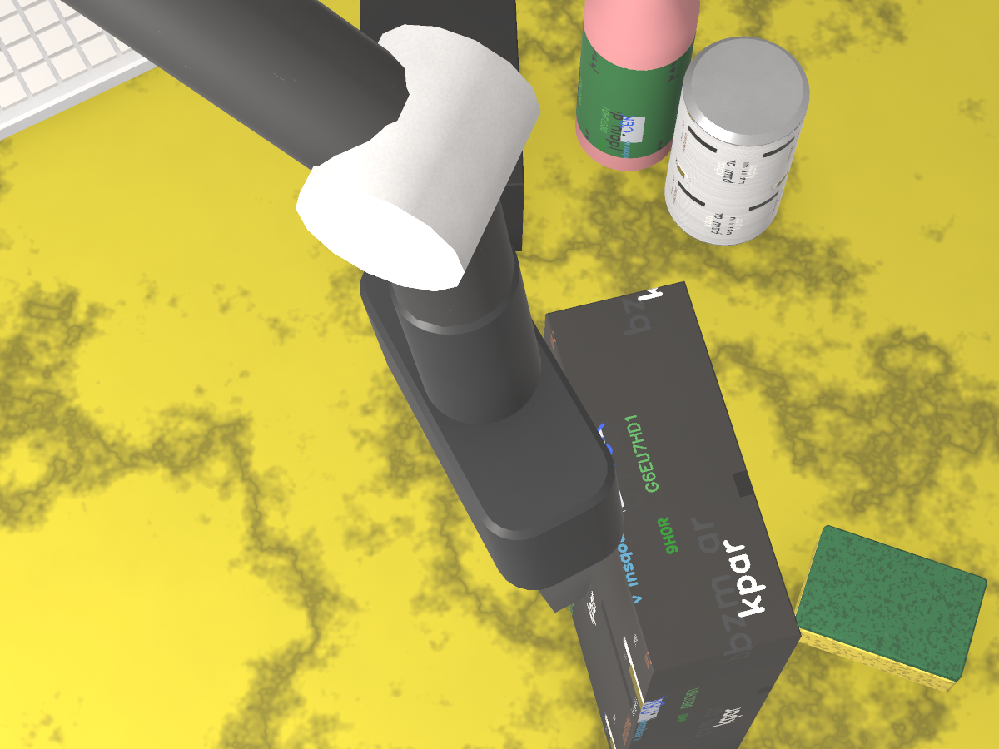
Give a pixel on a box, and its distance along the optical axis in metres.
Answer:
(687, 539), 0.798 metres

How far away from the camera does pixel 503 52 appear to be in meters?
1.055

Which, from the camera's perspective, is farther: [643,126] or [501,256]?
[643,126]

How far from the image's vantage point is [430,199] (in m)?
0.538

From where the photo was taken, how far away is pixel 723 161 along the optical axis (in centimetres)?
100.9

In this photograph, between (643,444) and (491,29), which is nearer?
(643,444)

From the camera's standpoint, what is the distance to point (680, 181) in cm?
105.9

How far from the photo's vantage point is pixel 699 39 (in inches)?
45.38

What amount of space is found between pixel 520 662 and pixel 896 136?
15.13 inches

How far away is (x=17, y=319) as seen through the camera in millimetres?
1079

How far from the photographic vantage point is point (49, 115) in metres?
1.126

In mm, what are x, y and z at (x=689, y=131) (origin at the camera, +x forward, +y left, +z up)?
(1009, -100, 127)

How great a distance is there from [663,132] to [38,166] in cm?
36.1

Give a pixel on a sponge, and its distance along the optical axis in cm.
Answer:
(889, 608), 98.6 cm

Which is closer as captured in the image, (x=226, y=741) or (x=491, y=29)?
(x=226, y=741)

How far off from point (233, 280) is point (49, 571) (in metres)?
0.192

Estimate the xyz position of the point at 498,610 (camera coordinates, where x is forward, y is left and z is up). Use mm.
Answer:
(1015, 1, -124)

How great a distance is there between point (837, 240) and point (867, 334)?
60 mm

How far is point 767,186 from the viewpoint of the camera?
103.8 centimetres
